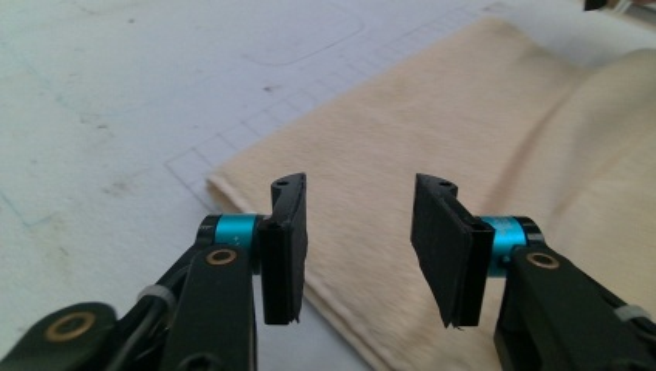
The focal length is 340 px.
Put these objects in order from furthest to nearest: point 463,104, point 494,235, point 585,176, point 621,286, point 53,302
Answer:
point 463,104
point 585,176
point 621,286
point 53,302
point 494,235

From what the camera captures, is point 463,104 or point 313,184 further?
point 463,104

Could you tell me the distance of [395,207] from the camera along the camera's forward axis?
0.658 ft

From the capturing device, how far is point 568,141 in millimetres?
256

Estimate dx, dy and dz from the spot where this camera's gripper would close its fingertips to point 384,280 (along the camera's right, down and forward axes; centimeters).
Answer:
(1.9, 4.1, 5.6)

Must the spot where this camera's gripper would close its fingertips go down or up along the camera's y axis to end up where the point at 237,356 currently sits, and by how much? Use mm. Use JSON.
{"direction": "down", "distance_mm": 17}

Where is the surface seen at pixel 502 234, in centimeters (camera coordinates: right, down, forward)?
(4.0, 1.1, 7.7)

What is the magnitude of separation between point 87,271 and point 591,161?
0.32 metres

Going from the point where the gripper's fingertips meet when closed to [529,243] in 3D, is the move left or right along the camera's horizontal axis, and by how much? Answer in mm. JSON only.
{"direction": "right", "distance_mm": 37}

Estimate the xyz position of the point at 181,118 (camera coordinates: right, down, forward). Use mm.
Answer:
(-99, -46, 226)

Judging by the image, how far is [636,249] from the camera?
0.651ft

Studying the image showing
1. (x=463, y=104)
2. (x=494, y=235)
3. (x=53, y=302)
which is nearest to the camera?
(x=494, y=235)

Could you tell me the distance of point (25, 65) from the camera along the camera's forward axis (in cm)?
24.0

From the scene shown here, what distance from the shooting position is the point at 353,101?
262 mm

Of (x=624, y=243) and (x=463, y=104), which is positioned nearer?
(x=624, y=243)

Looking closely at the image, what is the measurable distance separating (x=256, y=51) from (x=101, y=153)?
0.15 m

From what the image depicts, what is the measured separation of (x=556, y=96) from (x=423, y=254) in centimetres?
29.2

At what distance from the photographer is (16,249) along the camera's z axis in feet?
0.51

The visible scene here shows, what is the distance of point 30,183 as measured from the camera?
180 mm

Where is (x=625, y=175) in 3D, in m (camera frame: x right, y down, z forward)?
(0.212, -0.007, 0.238)

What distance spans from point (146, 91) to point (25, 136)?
0.245ft

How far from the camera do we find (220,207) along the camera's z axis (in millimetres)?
185

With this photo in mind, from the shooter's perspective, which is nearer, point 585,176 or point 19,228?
point 19,228

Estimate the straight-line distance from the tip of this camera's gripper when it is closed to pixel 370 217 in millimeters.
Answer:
82

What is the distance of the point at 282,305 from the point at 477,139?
22.2 cm

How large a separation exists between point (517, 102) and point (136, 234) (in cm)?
30.4

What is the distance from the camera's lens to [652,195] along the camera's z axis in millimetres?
228
